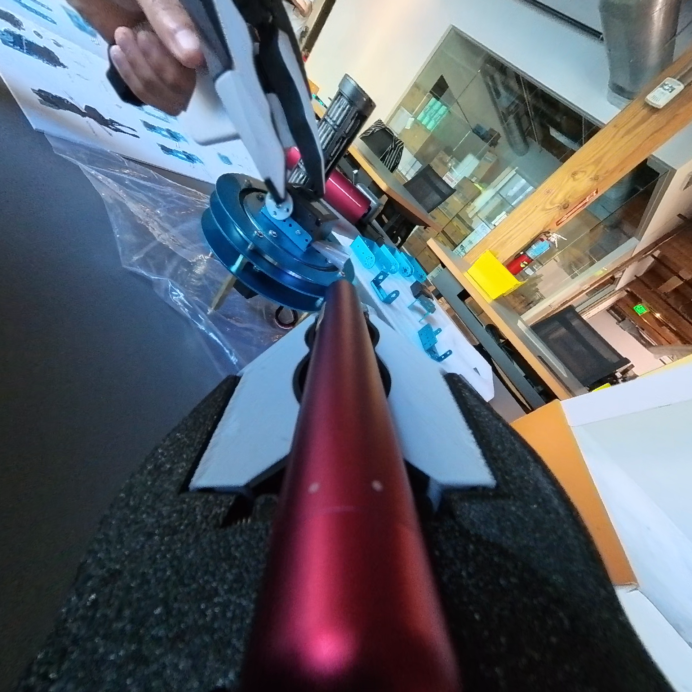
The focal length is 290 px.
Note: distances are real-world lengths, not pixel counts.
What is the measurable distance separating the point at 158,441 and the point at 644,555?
18.77 inches

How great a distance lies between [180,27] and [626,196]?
457.6cm

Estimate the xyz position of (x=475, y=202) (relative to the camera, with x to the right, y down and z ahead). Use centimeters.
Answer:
(180.8, -200.4, 406.2)

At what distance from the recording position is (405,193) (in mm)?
1997

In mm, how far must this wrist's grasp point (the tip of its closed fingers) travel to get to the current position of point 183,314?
122

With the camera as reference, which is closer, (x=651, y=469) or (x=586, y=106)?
(x=651, y=469)

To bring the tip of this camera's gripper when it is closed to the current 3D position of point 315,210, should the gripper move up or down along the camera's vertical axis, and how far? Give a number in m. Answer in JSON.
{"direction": "up", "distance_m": 0.080}

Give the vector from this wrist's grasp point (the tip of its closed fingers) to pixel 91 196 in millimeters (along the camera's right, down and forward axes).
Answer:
(-187, -95, 63)

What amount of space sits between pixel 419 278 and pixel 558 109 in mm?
4499

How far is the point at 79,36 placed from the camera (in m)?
0.34

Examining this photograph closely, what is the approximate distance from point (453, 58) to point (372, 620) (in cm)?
601.6

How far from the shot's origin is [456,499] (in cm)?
6.0

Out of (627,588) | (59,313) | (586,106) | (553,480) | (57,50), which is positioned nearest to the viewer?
(553,480)

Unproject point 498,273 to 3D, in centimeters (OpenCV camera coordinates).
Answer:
(70.1, -33.3, 133.6)

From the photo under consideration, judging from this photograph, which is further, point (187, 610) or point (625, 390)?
point (625, 390)

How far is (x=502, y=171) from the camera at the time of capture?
12.619ft

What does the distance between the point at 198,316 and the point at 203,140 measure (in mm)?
113

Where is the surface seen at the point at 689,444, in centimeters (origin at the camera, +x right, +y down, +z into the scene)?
(39.6, 11.4, 33.5)

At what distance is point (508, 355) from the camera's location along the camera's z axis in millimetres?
1230

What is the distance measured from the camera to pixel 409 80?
455.1 cm

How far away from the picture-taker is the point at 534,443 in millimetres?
383

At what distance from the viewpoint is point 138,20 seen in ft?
0.59

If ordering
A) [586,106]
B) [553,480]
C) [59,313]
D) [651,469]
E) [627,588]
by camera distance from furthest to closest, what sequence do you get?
[586,106] → [651,469] → [627,588] → [59,313] → [553,480]

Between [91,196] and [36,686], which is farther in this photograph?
[91,196]

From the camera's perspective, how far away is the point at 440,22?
4.20 meters

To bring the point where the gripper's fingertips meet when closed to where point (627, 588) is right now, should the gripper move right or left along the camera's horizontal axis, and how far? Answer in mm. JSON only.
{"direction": "right", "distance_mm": 186}

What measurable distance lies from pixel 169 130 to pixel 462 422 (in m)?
0.46
